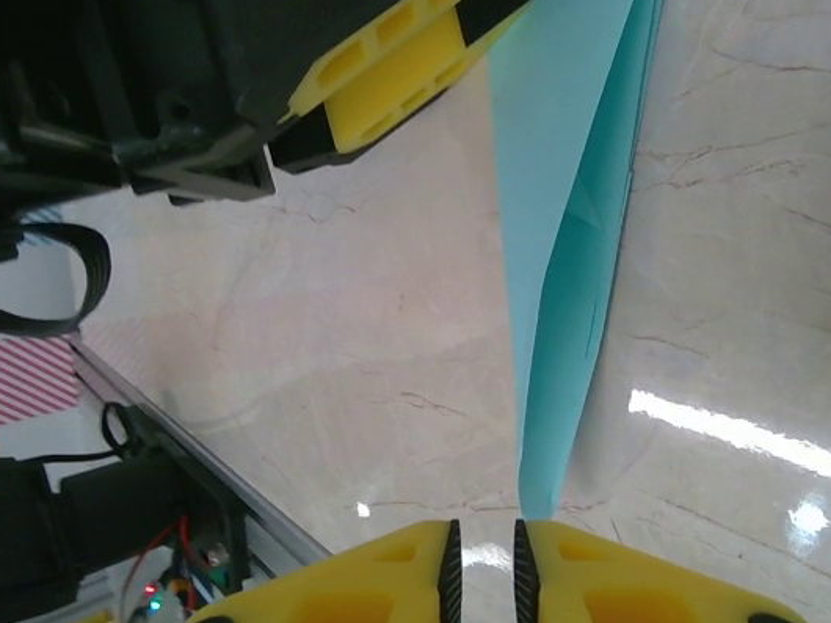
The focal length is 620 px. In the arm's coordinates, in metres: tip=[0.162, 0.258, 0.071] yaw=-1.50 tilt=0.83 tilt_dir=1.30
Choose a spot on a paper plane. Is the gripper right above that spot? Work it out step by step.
Paper plane: pixel (571, 253)
Where the gripper would land: (695, 431)
Offset right in the picture ≈ -0.035 m
Offset up in the picture ≈ 0.037 m
Picture right, in the arm's axes = (cos(yaw), sin(yaw)) = (cos(-1.50), sin(-1.50)) = (0.071, -0.997)
Picture up, in the arm's axes = (-sin(yaw), cos(yaw)) = (0.997, 0.071)
Move = offset right * picture right + offset up * picture up = -0.035 * (0.071, -0.997) + 0.037 * (0.997, 0.071) = (0.034, 0.038) m
Target = tip + move = (0.162, 0.258) + (0.034, 0.038) = (0.196, 0.296) m
Length of the move = sqrt(0.034^2 + 0.038^2) = 0.051 m
Lined up (within 0.02 m)? 0.051 >= 0.02, so no
